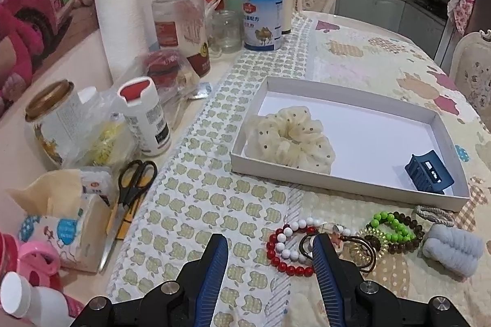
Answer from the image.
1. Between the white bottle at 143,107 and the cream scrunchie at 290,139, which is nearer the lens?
white bottle
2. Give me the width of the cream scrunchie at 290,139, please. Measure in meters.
0.110
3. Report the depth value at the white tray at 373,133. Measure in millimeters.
384
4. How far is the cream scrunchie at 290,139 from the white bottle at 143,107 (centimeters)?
19.9
